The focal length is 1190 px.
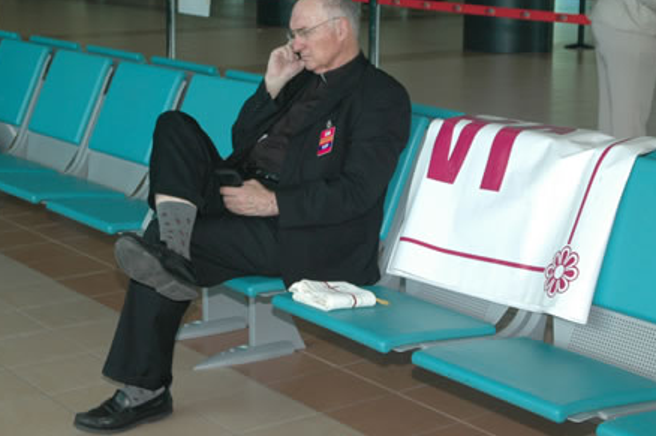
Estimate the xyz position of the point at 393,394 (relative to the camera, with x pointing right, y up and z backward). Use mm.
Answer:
(200, -542, -3666)

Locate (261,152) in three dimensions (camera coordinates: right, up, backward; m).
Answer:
(-0.21, 0.21, -3.77)

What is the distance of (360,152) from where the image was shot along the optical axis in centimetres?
343

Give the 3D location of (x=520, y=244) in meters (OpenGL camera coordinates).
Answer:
(0.51, -0.07, -3.18)

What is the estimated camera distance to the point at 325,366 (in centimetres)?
391

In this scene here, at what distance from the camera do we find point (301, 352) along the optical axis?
4021 millimetres

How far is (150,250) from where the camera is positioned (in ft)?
10.6

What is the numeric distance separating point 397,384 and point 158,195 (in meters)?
0.98

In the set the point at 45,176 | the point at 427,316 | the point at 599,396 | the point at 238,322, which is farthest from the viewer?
the point at 45,176

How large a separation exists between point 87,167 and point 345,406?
2.09 metres

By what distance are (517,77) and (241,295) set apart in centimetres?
674

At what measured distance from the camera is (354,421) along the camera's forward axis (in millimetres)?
3453

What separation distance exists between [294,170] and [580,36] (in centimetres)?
982

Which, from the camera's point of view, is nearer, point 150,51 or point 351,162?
point 351,162

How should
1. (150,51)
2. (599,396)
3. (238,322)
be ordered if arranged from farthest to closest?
(150,51) → (238,322) → (599,396)

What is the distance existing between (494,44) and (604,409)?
1015cm

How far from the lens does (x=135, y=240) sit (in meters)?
3.20

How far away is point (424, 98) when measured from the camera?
9151 mm

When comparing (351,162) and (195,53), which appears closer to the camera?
(351,162)

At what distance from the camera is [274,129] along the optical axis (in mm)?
3795

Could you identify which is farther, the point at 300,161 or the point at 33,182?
the point at 33,182

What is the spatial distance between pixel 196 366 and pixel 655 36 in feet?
8.32

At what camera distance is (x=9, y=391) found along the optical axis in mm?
3615
